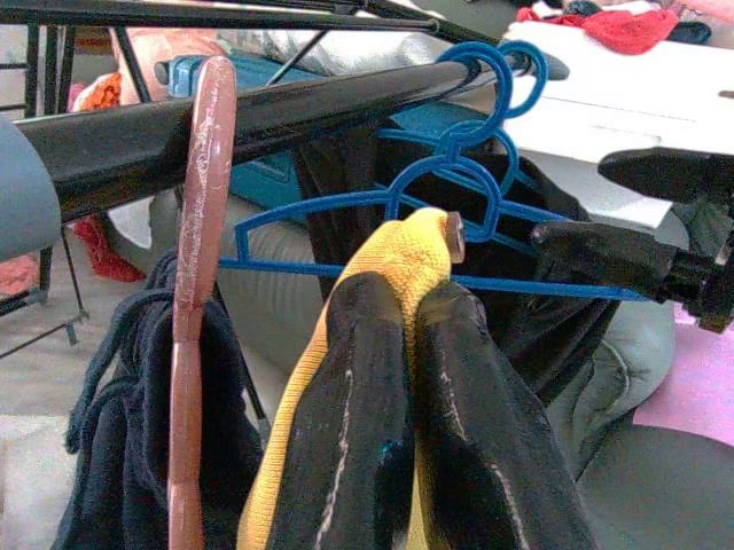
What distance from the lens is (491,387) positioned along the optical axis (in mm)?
64

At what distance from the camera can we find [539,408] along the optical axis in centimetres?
6.6

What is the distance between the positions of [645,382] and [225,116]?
0.640 metres

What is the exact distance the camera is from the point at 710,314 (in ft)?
0.678

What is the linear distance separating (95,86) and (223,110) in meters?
1.141

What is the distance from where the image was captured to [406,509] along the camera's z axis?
0.062 metres

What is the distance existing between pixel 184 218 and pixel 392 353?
0.068m

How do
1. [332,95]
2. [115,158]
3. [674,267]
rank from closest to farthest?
1. [115,158]
2. [332,95]
3. [674,267]

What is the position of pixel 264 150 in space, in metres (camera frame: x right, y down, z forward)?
(-0.030, -0.036, 0.132)

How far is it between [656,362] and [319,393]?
0.648 m

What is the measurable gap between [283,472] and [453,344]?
3.0 cm

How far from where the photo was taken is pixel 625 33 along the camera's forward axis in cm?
72.4

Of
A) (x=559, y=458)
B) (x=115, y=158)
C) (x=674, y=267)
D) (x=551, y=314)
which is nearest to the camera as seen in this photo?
(x=559, y=458)

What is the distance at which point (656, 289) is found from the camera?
0.216m

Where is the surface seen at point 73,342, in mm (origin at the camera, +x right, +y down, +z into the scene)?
(-725, 160, 1130)

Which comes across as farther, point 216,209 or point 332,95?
point 332,95

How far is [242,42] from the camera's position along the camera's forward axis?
103.4 centimetres

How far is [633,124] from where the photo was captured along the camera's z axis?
0.743 m

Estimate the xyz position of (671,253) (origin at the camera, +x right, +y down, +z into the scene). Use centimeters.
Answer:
(14.1, -1.1, 21.5)

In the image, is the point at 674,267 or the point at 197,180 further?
the point at 674,267

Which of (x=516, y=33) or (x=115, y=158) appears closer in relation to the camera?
(x=115, y=158)

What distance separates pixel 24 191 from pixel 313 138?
3.53 inches

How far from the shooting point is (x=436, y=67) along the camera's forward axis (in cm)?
23.0
